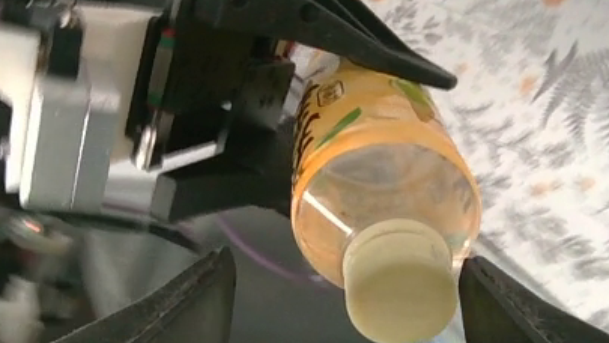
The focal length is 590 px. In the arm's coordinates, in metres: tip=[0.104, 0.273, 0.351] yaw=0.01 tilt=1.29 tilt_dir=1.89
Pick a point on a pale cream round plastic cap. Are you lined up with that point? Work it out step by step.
Pale cream round plastic cap: pixel (399, 265)
Spot straight below the gripper: (363, 267)
Error right in the picture ≈ 0.007 m
Error up in the picture ≈ 0.000 m
Picture right, in the arm's axes = (cos(yaw), sin(yaw)) = (cos(0.01), sin(0.01)) = (1.000, 0.010)
Picture up, in the arm's axes = (-sin(yaw), cos(yaw)) = (-0.010, 1.000)
Move = error right * picture right + error up * picture up = 0.007 * (1.000, 0.010) + 0.000 * (-0.010, 1.000) = (0.007, 0.000) m
Target = tip + move = (0.104, 0.273) + (0.007, 0.000) = (0.111, 0.273) m
Length of the move = sqrt(0.007^2 + 0.000^2) = 0.007 m
Lined up (within 0.02 m)? 0.007 < 0.02, so yes
